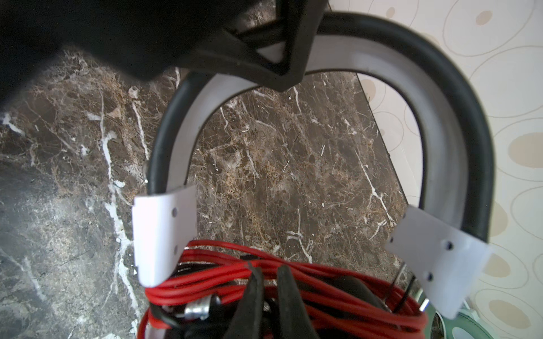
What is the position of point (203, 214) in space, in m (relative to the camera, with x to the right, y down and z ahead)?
(-0.098, 0.065, 0.277)

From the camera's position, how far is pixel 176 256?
0.300ft

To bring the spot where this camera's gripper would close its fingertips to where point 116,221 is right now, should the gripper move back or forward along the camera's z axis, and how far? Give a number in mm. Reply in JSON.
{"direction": "forward", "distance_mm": 140}

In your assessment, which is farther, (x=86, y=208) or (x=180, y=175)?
(x=86, y=208)

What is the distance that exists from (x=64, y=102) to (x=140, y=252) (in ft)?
0.888

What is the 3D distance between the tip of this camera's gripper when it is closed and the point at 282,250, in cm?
24.0

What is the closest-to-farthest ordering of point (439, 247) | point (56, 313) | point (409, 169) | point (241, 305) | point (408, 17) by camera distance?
1. point (241, 305)
2. point (439, 247)
3. point (56, 313)
4. point (408, 17)
5. point (409, 169)

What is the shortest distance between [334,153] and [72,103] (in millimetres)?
419

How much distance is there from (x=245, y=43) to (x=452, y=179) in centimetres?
11.3

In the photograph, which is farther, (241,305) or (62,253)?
(62,253)

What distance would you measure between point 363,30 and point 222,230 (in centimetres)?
27.3

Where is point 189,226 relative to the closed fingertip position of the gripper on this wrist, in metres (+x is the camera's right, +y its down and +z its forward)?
(-0.043, -0.021, 0.008)

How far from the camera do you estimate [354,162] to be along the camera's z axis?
42.5 cm

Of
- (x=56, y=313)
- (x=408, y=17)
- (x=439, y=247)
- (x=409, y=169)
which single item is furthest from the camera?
(x=409, y=169)

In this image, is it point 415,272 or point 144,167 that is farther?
point 144,167

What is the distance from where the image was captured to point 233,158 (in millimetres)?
310

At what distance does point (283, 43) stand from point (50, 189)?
11.68 inches

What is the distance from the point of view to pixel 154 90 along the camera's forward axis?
0.277 m

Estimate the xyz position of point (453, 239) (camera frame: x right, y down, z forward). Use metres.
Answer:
(0.081, 0.030, 0.084)

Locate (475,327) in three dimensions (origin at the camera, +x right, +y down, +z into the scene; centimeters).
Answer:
(42.8, 31.5, 39.8)

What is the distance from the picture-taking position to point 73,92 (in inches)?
9.35

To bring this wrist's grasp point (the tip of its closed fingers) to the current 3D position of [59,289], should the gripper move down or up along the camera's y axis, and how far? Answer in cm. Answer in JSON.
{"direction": "down", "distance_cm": 7.4}

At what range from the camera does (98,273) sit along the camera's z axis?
220mm

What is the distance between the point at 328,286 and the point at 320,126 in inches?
13.49

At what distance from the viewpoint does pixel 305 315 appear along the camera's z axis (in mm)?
63

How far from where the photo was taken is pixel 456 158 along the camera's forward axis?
0.296 feet

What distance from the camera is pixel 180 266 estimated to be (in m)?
0.096
